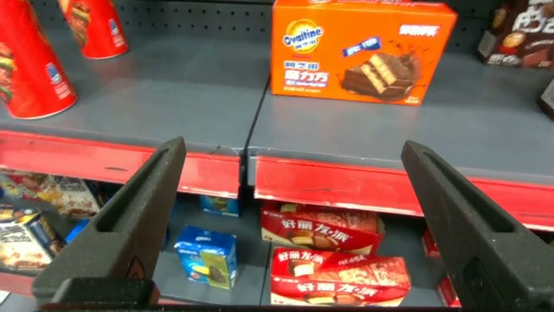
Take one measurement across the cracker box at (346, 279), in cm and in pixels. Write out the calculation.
Actual size ≈ 22.3 cm
Edges: (271, 275), (410, 284)
Apparent size = √((410 − 271)² + (284 − 275)²) = 139 px
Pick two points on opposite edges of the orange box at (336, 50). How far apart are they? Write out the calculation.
Actual size ≈ 16.6 cm
Edges: (271, 48), (441, 54)
Apparent size = √((441 − 271)² + (54 − 48)²) = 170 px
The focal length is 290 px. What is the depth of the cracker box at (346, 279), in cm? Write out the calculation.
Depth = focal length × actual size / apparent size = 290 × 22.3 / 139 = 46.5 cm
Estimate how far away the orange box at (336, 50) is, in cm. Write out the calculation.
Depth = focal length × actual size / apparent size = 290 × 16.6 / 170 = 28.3 cm
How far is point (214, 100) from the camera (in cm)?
32.7
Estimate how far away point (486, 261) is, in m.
0.073
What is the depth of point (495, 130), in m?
0.287
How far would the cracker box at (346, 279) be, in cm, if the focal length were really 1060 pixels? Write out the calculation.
Depth = focal length × actual size / apparent size = 1060 × 22.3 / 139 = 170.1 cm
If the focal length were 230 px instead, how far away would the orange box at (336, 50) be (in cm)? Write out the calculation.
Depth = focal length × actual size / apparent size = 230 × 16.6 / 170 = 22.5 cm
